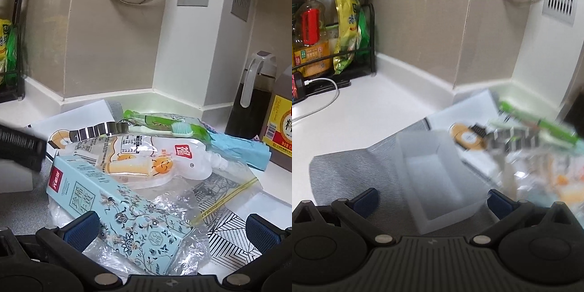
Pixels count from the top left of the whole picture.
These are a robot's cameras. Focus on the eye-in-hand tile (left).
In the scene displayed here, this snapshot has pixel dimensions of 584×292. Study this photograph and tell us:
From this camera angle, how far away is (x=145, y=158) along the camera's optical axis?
238mm

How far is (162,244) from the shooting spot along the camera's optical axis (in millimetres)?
147

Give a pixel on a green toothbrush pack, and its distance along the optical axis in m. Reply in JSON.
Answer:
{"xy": [169, 124], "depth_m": 0.298}

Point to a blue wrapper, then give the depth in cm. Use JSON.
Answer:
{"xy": [241, 151], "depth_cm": 34.8}

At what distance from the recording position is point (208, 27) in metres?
0.387

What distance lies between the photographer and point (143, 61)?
0.483 meters

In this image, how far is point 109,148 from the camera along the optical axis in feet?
0.851

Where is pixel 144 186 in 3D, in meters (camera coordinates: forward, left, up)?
(0.218, 0.002, -0.039)

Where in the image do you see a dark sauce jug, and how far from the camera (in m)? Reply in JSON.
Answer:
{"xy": [253, 102], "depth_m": 0.396}

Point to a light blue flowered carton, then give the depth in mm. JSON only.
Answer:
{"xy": [121, 210], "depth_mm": 163}

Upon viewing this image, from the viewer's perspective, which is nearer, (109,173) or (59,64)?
(109,173)

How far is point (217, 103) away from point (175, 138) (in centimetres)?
25.3

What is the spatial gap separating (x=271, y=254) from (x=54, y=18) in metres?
0.488

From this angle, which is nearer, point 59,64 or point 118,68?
point 59,64

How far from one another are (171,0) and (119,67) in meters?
0.199

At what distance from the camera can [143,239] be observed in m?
0.153

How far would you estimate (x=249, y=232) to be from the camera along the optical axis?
0.112 meters

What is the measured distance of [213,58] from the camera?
402 mm

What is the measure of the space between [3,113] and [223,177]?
1.732 feet

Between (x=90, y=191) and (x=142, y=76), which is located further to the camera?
(x=142, y=76)

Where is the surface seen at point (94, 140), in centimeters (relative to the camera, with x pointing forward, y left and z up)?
(26.8, 6.3, 0.7)
